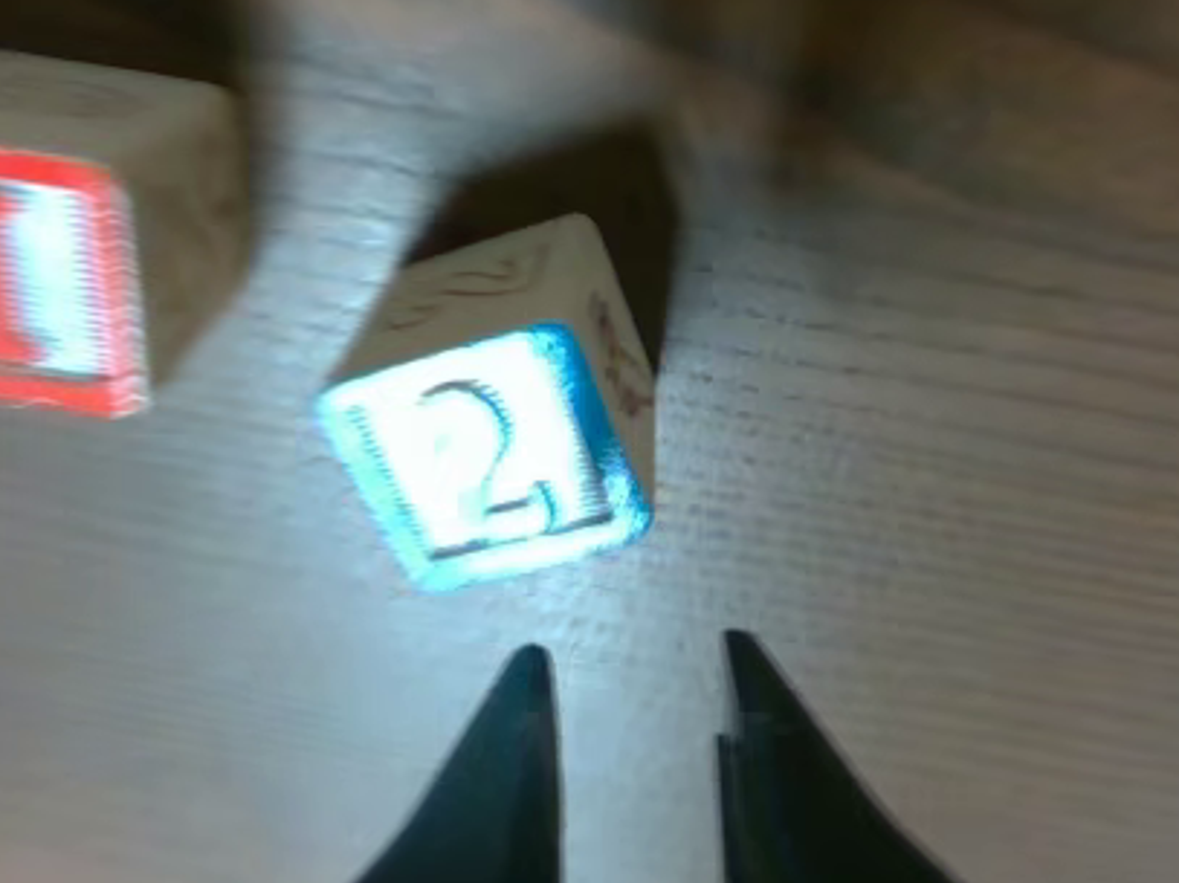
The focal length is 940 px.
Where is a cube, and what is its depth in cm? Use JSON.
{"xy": [488, 395], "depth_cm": 9.9}
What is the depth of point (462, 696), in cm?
16.6
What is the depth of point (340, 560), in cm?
15.2
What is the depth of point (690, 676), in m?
0.161
